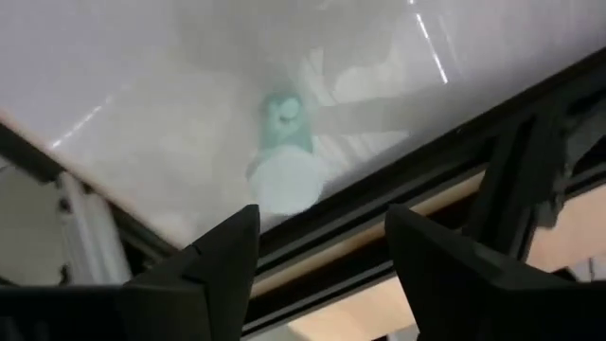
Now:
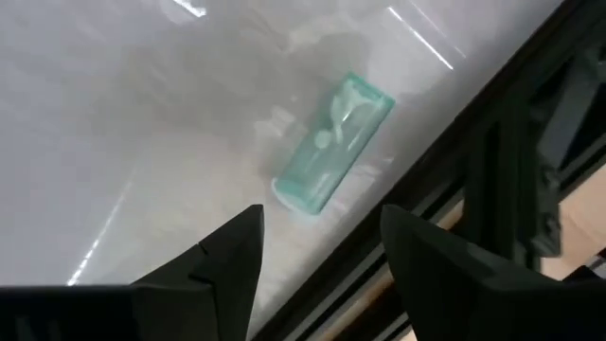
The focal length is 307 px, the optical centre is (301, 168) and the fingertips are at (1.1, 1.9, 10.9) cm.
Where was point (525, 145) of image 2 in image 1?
[553, 142]
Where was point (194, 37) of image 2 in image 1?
out of view
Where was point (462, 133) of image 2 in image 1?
[492, 121]
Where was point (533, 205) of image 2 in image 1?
[549, 185]
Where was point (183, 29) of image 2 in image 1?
out of view
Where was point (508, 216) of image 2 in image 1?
[524, 187]
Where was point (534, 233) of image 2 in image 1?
[542, 203]
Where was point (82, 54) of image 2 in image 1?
out of view
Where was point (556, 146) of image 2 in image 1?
[577, 150]
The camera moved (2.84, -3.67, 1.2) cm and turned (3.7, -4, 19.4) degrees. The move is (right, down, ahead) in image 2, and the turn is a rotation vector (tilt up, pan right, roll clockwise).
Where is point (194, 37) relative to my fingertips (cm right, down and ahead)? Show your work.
Same point in image 1: out of view, so can't triangulate
Depth by eye ≈ 11.0 cm
Right of the camera = (x − centre x) × depth / focal length = (194 − 301) × 11.0 / 307 = -3.8 cm
Down from the camera = (y − centre y) × depth / focal length = (37 − 168) × 11.0 / 307 = -4.7 cm
Offset = (right, down, depth) − fingertips = (-3.8, -4.7, 11.0) − (1.1, 1.9, 10.9) = (-4.9, -6.6, 0.1) cm
Between the fingers? no
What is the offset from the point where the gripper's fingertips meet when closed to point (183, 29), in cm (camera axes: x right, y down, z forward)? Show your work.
Same point in image 1: out of view, so can't triangulate
Depth by eye ≈ 10.9 cm
Right of the camera = (x − centre x) × depth / focal length = (183 − 301) × 10.9 / 307 = -4.2 cm
Down from the camera = (y − centre y) × depth / focal length = (29 − 168) × 10.9 / 307 = -4.9 cm
Offset = (right, down, depth) − fingertips = (-4.2, -4.9, 10.9) − (1.1, 1.9, 10.9) = (-5.3, -6.8, 0.0) cm
Between the fingers? no
